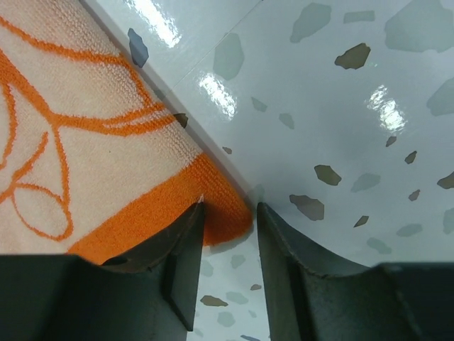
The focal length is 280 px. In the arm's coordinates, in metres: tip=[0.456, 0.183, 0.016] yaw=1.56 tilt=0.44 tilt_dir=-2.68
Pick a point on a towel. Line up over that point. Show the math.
Towel: at (101, 168)
Spot straight below the gripper: (230, 207)
Gap right in the picture ≈ -0.072 m
Gap up in the picture ≈ 0.017 m
Picture right, in the arm's axes = (cos(yaw), sin(yaw)) = (cos(1.56), sin(1.56)) = (0.011, 1.000)
Picture up, in the arm's axes = (-sin(yaw), cos(yaw)) = (-1.000, 0.011)
Move = gap right * picture right + gap up * picture up = -0.072 * (0.011, 1.000) + 0.017 * (-1.000, 0.011) = (-0.018, -0.072) m
Target = tip + move = (0.456, 0.183) + (-0.018, -0.072) = (0.438, 0.111) m
Distance to move = sqrt((-0.018)^2 + (-0.072)^2) = 0.074 m
Lined up already (within 0.02 m)? 0.074 >= 0.02, so no
